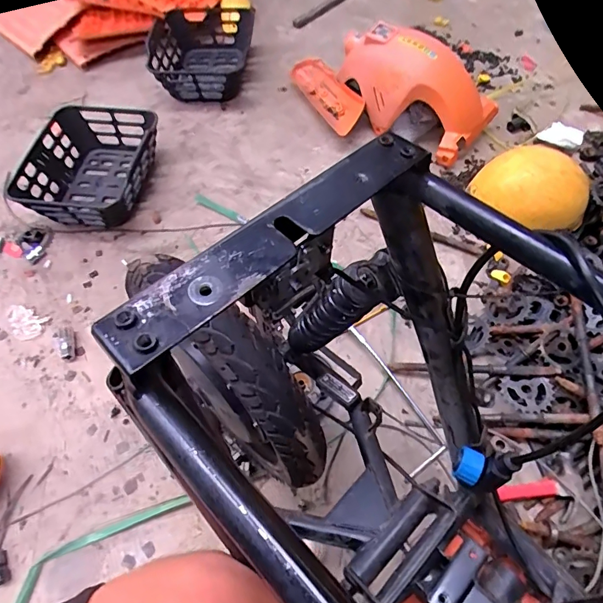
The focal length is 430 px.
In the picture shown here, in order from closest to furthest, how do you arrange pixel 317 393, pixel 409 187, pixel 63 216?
pixel 409 187 → pixel 317 393 → pixel 63 216

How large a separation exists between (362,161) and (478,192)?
81.0cm

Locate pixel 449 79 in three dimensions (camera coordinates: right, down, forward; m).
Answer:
(0.362, -0.541, 1.056)

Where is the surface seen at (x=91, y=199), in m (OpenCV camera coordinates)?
(-0.483, -0.235, 1.000)

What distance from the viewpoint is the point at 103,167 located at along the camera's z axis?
1027 millimetres

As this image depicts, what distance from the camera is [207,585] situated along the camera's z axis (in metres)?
0.247

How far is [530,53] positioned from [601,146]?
1.601 feet

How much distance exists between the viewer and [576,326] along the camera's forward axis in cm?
79.4

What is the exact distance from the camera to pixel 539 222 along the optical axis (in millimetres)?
913

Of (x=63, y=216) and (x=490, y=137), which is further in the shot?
(x=490, y=137)

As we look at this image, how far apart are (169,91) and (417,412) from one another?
0.944 m

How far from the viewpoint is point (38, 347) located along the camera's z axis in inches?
33.62

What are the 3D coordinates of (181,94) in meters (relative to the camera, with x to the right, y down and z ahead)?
(-0.316, -0.543, 1.140)

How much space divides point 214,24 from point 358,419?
1.437 metres

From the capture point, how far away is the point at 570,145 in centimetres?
114.6

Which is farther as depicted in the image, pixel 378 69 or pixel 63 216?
pixel 378 69

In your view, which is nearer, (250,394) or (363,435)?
(250,394)

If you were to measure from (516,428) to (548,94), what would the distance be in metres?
1.036

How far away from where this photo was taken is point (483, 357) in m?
0.861

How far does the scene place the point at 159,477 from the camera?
2.509 ft

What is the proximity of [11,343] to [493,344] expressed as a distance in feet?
3.149

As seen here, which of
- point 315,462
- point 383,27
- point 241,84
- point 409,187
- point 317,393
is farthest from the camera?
point 241,84

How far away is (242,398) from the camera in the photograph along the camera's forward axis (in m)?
0.458
